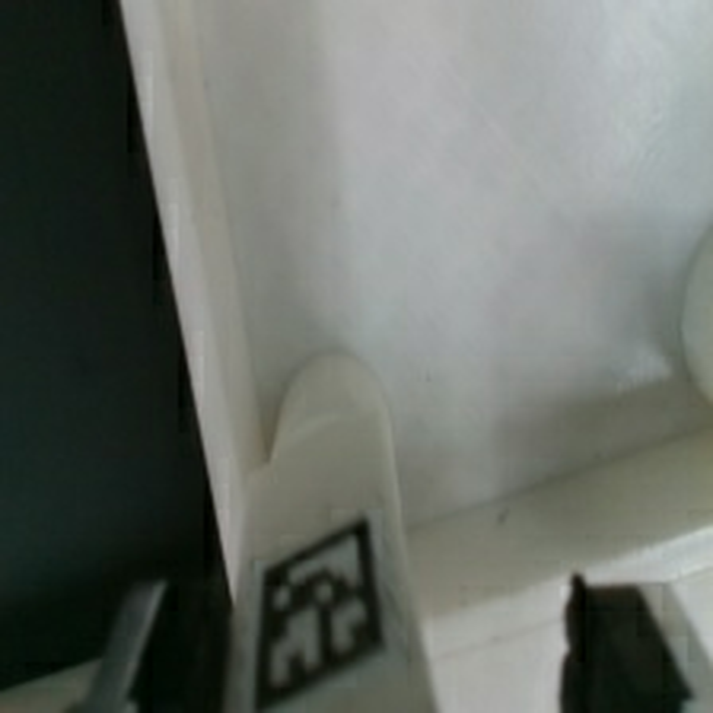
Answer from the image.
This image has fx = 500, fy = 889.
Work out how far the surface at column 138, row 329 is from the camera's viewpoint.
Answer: 5.4in.
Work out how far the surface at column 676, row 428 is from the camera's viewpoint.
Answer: 5.7in.
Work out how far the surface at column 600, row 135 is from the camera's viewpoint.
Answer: 5.1in.
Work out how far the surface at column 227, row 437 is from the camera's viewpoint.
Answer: 4.5in.
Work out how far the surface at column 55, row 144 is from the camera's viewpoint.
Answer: 5.0in.
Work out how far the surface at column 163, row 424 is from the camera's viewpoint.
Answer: 5.6in.
